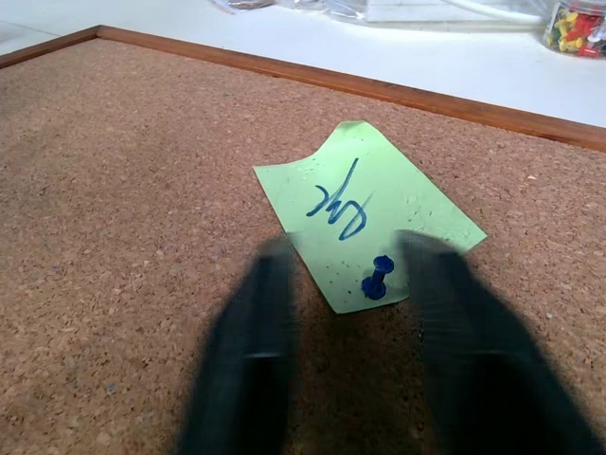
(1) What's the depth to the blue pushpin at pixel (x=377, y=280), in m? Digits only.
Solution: 0.102
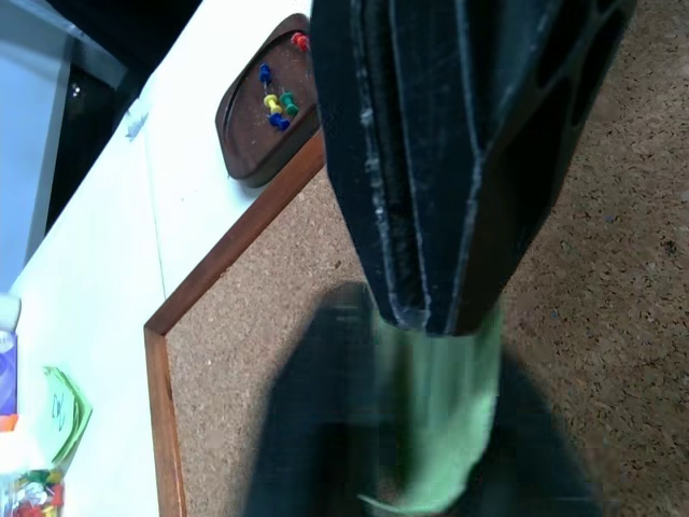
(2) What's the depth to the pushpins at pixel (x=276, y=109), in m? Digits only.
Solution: 0.230
